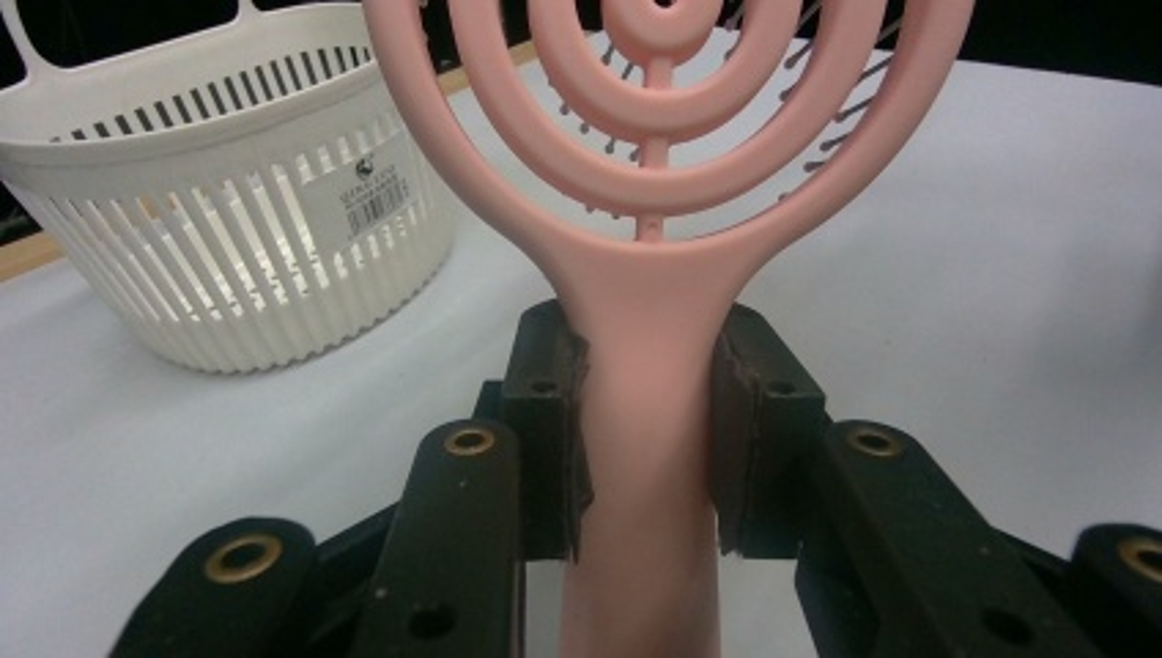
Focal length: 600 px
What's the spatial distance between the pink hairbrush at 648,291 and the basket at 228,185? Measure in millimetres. That's roughly 168 mm.
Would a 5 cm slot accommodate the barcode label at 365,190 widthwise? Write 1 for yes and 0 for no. 1
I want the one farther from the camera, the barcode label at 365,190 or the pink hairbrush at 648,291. Farther: the barcode label
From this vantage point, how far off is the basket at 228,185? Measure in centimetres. 19.0 cm or so.
